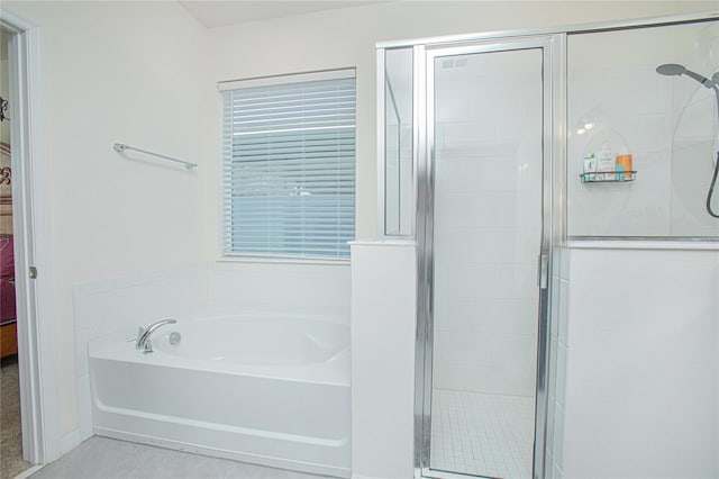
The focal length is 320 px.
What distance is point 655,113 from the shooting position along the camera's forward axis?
1534 mm

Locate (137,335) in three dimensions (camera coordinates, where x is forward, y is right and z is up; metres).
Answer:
(1.88, -1.32, -0.57)

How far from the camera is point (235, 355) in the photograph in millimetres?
2275

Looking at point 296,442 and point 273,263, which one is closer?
point 296,442

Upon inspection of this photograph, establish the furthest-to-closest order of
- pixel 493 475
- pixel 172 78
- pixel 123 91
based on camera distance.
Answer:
pixel 172 78 → pixel 123 91 → pixel 493 475

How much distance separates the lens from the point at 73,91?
61.1 inches

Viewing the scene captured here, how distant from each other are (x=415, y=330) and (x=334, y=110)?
1743mm

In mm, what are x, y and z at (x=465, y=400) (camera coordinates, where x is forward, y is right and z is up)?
(1496, 503, -764)

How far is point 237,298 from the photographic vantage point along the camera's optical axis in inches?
98.0

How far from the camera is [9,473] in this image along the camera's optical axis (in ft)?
4.48

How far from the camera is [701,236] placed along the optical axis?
4.08 ft

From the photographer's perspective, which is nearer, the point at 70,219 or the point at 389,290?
the point at 389,290

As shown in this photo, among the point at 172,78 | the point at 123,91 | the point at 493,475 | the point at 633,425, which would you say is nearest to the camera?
the point at 633,425

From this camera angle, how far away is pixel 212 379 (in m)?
1.49

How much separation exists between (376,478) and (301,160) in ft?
6.58

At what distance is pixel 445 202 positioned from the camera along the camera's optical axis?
1.40 meters

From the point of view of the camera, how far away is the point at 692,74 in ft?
4.64

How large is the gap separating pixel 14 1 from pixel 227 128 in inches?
51.1

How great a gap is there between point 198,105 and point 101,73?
74 centimetres

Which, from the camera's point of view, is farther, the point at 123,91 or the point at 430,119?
the point at 123,91

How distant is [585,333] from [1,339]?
3699 millimetres

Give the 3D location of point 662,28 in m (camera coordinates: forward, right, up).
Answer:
(1.23, 1.18, 0.82)

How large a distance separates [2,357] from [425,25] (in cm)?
387
